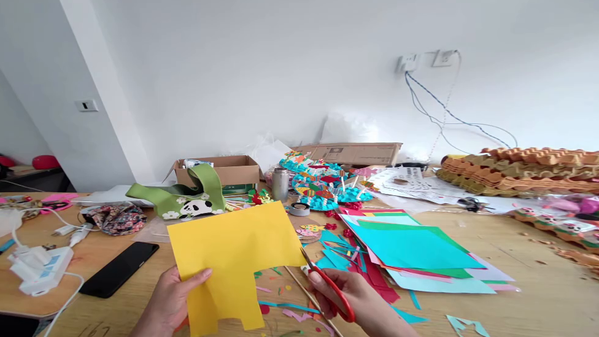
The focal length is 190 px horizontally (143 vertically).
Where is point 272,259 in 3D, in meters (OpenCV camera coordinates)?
(-0.043, 0.191, 0.288)

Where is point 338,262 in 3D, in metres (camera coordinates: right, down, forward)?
(0.086, 0.289, 0.461)

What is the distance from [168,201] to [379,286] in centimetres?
55.9

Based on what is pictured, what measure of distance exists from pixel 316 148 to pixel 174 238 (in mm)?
987

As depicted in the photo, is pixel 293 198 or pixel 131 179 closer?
pixel 293 198

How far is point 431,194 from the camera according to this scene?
3.100ft

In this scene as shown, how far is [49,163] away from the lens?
0.970 m

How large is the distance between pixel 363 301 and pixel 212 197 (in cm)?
47.4

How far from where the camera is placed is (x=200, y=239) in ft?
0.931

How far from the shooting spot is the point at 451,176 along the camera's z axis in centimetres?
113.6

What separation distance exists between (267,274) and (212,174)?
342 millimetres

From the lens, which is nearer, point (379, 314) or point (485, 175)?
point (379, 314)

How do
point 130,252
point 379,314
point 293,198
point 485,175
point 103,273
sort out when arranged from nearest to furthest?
point 379,314, point 103,273, point 130,252, point 293,198, point 485,175

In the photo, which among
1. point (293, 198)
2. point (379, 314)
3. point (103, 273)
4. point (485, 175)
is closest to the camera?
point (379, 314)

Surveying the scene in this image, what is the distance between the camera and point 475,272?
1.610 ft

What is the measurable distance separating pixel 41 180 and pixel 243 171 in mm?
1761

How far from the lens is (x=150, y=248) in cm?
39.3

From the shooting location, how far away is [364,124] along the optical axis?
1.094 metres

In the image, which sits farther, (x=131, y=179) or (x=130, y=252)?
(x=131, y=179)

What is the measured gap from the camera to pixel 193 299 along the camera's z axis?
0.789 ft

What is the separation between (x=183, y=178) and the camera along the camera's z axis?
62.9cm

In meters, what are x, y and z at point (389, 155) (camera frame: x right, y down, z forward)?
(0.360, -0.066, 0.976)

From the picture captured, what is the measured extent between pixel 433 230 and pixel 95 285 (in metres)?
0.867
